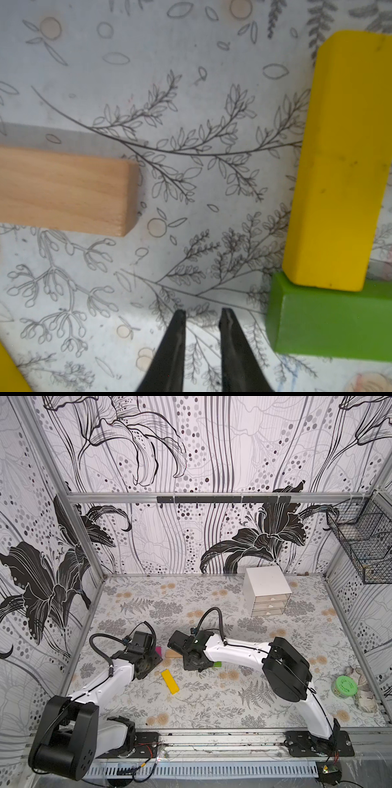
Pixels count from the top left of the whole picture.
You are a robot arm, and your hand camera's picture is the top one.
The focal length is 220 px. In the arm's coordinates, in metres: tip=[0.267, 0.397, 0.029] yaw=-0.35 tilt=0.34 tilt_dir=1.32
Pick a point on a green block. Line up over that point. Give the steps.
Green block: pixel (347, 322)
Spot straight below the gripper: (205, 302)
Offset right in the image ≈ 0.060 m
Offset up in the image ≈ 0.001 m
Image right, in the arm's axes = (cos(yaw), sin(yaw)) = (cos(-0.35), sin(-0.35)) = (0.939, -0.343)
Image up, in the arm's axes = (-sin(yaw), cos(yaw)) = (0.343, 0.939)
Move = offset right × image right + offset up × image up = 0.060 × (0.939, -0.343) + 0.001 × (0.343, 0.939) = (0.057, -0.020) m
Target = tip + move = (0.267, 0.397) + (0.057, -0.020) = (0.324, 0.377) m
Distance to move = √(0.057² + (-0.020)²) = 0.060 m
Lined up to begin with (within 0.02 m)? 0.060 ≥ 0.02, so no
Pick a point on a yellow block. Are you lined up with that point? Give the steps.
Yellow block: pixel (350, 162)
Spot straight below the gripper: (205, 302)
Offset right in the image ≈ 0.055 m
Offset up in the image ≈ 0.064 m
Image right, in the arm's axes = (cos(yaw), sin(yaw)) = (cos(-0.35), sin(-0.35)) = (0.939, -0.343)
Image up, in the arm's axes = (-sin(yaw), cos(yaw)) = (0.343, 0.939)
Move = offset right × image right + offset up × image up = 0.055 × (0.939, -0.343) + 0.064 × (0.343, 0.939) = (0.074, 0.041) m
Target = tip + move = (0.267, 0.397) + (0.074, 0.041) = (0.341, 0.438) m
Distance to move = √(0.074² + 0.041²) = 0.085 m
Lined up (within 0.02 m)? 0.085 ≥ 0.02, so no
